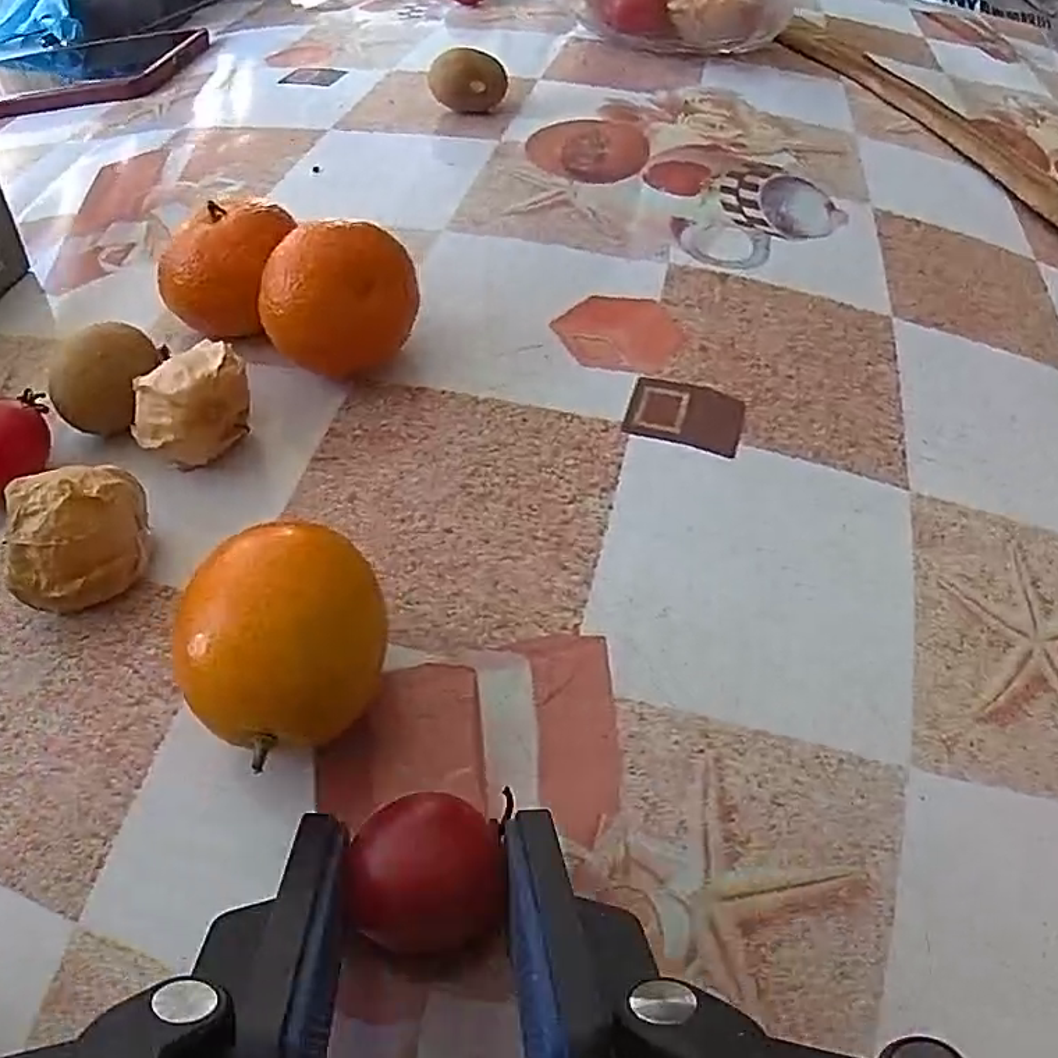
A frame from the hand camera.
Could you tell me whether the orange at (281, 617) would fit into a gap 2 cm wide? No.
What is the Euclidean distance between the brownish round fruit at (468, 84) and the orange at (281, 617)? 23.4 cm.
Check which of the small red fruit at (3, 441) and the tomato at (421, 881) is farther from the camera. The small red fruit.
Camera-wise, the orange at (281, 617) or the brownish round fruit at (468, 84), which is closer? The orange.
